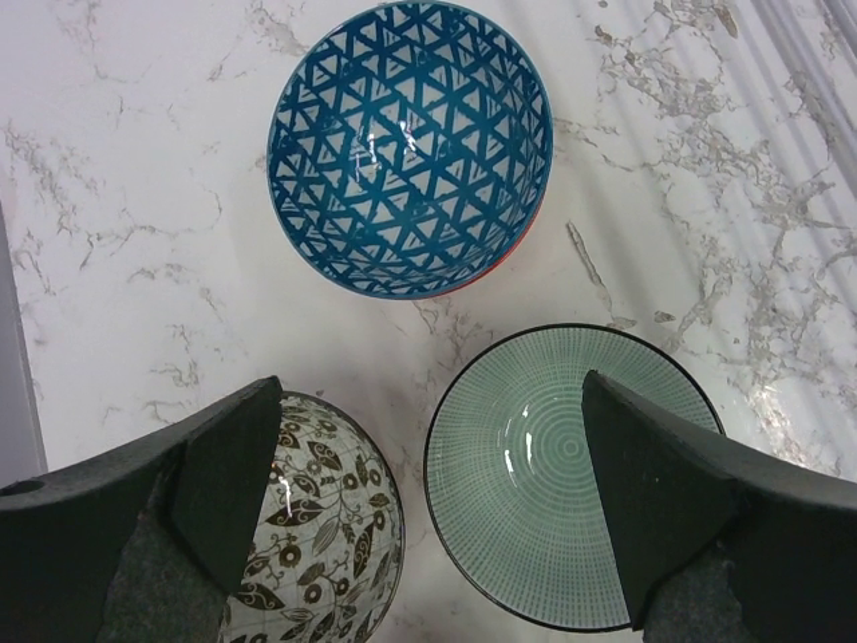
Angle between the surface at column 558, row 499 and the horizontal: 14°
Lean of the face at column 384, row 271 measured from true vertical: 27°
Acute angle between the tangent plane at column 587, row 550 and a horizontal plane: 45°
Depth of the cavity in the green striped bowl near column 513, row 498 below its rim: 0.044 m
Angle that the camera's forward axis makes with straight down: 16°
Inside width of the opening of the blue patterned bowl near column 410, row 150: 0.109 m
